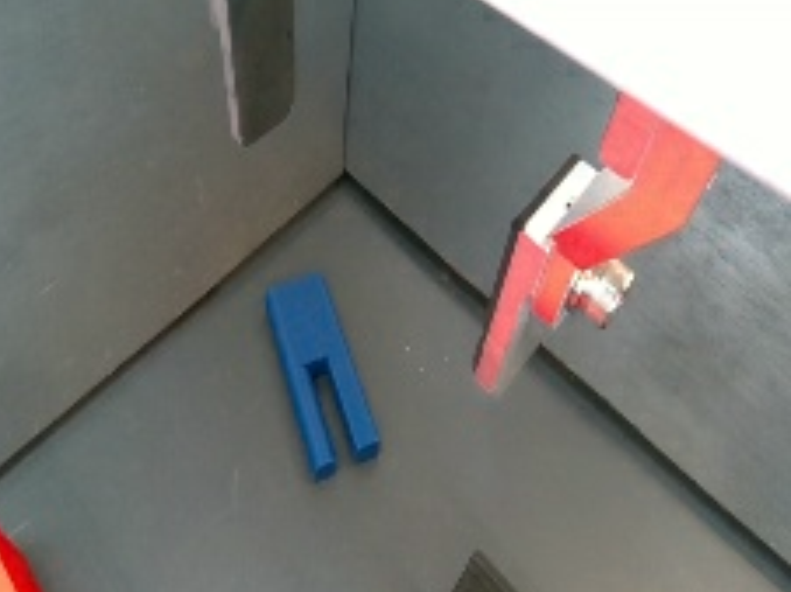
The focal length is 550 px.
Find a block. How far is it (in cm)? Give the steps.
Location: (309, 341)
Opposite edges: (289, 384), (350, 367)
Span in the image = sqrt((350 - 289)^2 + (384 - 367)^2) = 63 px
Actual span: about 3.6 cm
Distance = focal length * actual span / span in the image = 550 * 3.6 / 63 = 31.4 cm
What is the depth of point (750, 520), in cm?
28.2
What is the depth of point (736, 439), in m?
0.29
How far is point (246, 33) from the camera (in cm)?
14.1
